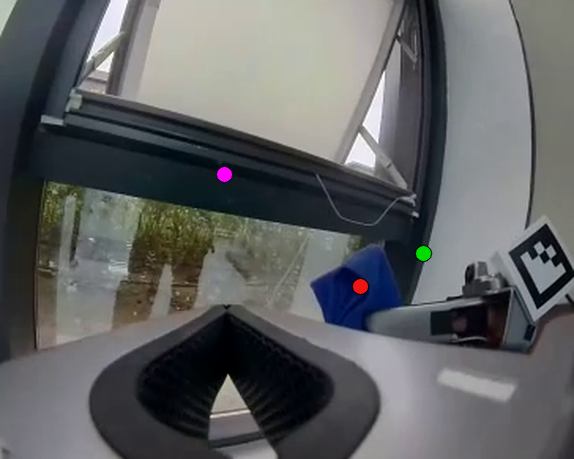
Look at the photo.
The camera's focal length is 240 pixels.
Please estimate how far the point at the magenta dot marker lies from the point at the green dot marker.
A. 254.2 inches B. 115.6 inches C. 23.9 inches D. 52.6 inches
C.
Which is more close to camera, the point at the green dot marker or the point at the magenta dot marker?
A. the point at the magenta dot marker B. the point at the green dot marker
A.
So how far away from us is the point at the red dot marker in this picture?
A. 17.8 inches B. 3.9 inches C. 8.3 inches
C.
